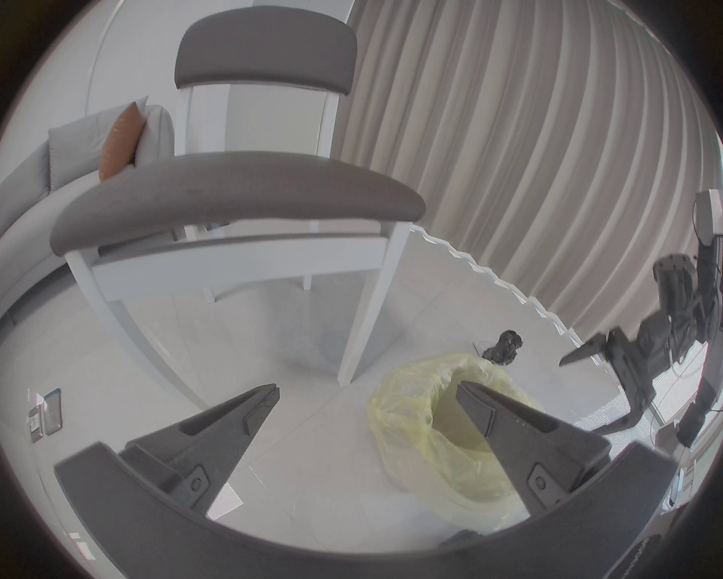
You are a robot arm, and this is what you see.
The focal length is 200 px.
Please tell me the depth of the spot at [427, 256] as seen from the camera. Answer in a sentence. The z-distance from the camera to the spot at [427, 256] is 116.1 cm.
Check if the spot at [387, 246] is closer to camera than the spot at [215, 365]. (yes/no) yes
The spot at [483, 348]: how much farther than the spot at [211, 315]? Answer in a sentence. The depth gap between the spot at [211, 315] and the farther spot at [483, 348] is 15.6 cm.
How far into the scene is the spot at [486, 159], counting from the camera? Answer in a sentence. The spot at [486, 159] has a depth from the camera of 96.9 cm.
Give me the range from the camera to the spot at [436, 437]. Answer in a sentence. The image puts the spot at [436, 437] at a depth of 19.0 cm.
